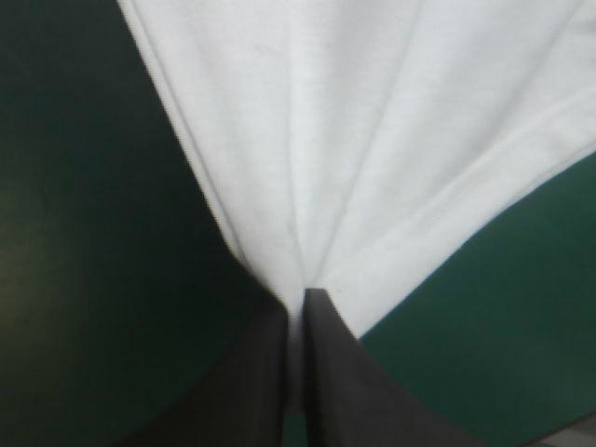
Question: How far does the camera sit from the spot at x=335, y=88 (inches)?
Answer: 6.7 inches

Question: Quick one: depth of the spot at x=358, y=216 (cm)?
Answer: 17.2 centimeters

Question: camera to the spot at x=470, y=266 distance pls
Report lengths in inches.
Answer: 7.5 inches

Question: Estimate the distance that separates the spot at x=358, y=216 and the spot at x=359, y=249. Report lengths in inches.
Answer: 0.5 inches

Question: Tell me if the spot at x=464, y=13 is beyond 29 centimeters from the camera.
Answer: no

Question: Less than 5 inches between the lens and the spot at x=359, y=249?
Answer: no

